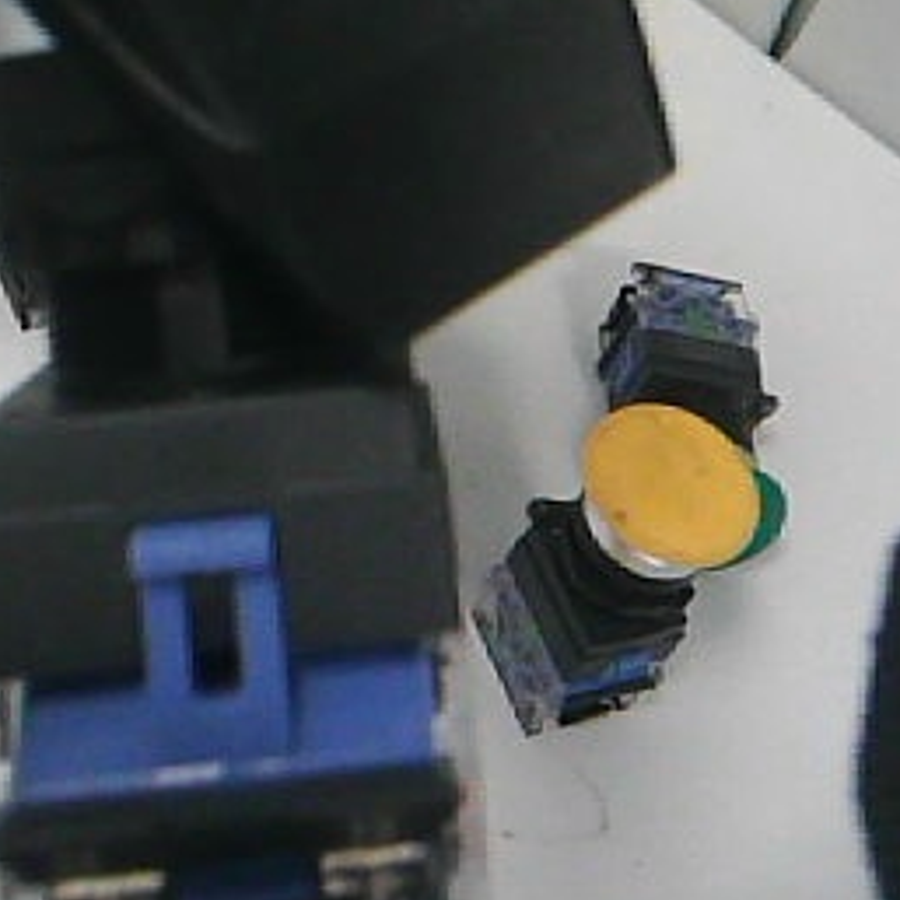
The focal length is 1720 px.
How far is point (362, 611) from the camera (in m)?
0.103
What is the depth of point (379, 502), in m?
0.103
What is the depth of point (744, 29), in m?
0.607
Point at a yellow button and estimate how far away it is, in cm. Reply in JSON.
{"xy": [667, 478], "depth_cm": 35.8}
